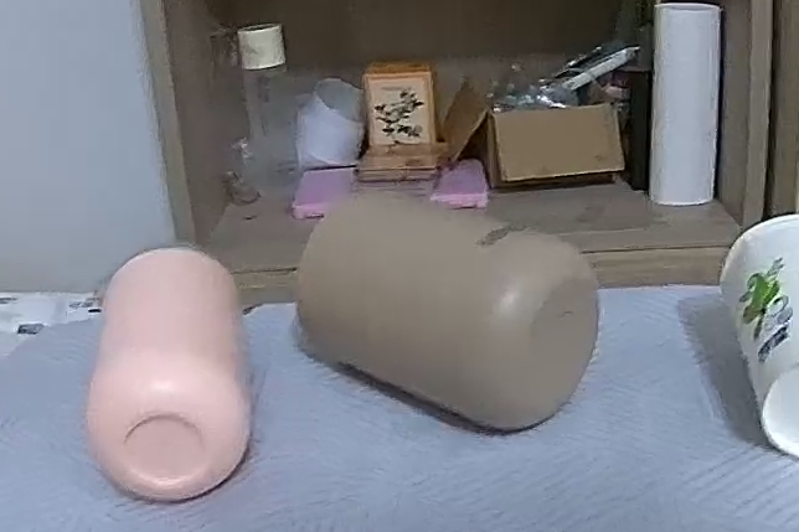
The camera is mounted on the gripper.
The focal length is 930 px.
Query: With zero at the image's left edge, would a horizontal ruler reading at the beige tumbler at (472, 315) exceed one at the pink tumbler at (169, 387)?
Result: yes
Query: Which of the two gets the larger horizontal pixel coordinate, the pink tumbler at (169, 387) or the beige tumbler at (472, 315)?
Result: the beige tumbler
